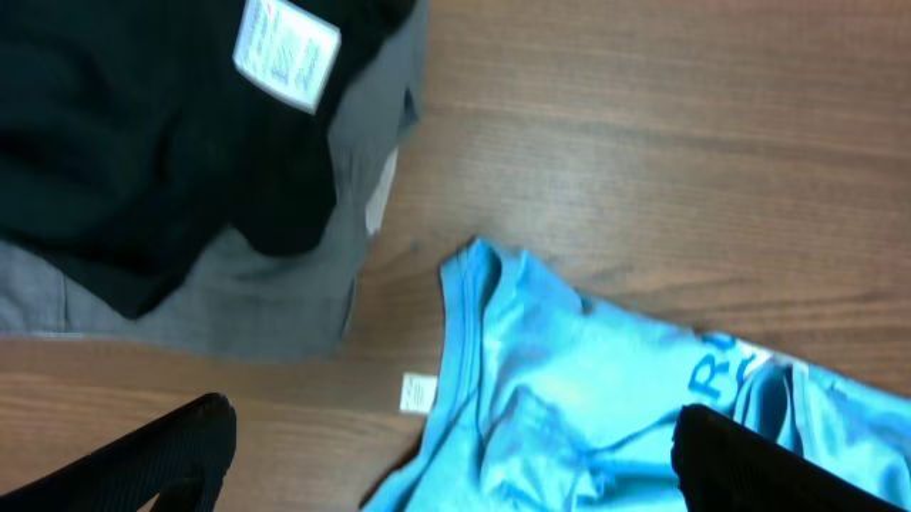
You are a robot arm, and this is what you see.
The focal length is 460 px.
> Is nudging the small white tag @ <286, 49> to the right in the camera frame the way to close the gap between it and the gripper?
yes
> Suppose the small white tag @ <286, 49> gets bumped leftward in the photo. Does that move it toward the centre?
no
> Should someone behind the camera, looking the same way, grab the black cloth @ <157, 154> with their right or left hand to avoid reaching across their body?
left
